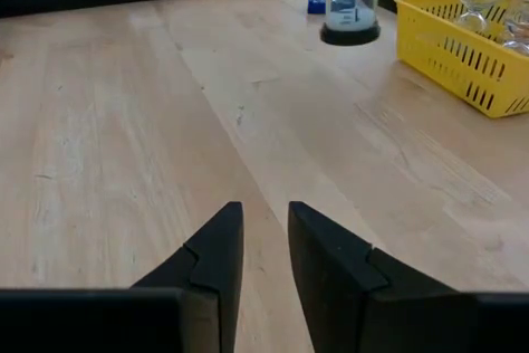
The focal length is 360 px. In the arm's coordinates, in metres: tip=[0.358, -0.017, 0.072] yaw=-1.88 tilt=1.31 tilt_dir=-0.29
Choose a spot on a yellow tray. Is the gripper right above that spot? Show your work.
Yellow tray: at (509, 84)
Where the gripper would land: (266, 344)
Error right in the picture ≈ 0.187 m
Error up in the picture ≈ 0.163 m
Picture right, in the arm's axes = (cos(yaw), sin(yaw)) = (cos(-1.88), sin(-1.88)) = (-0.304, -0.953)
Picture up, in the arm's axes = (-sin(yaw), cos(yaw)) = (0.953, -0.304)
Move = error right × picture right + error up × picture up = 0.187 × (-0.304, -0.953) + 0.163 × (0.953, -0.304) = (0.098, -0.228) m
Goal = tip + move = (0.358, -0.017) + (0.098, -0.228) = (0.456, -0.245) m
Length of the move = √(0.098² + (-0.228)²) = 0.248 m
Lined up (within 0.02 m)? 0.248 ≥ 0.02, so no
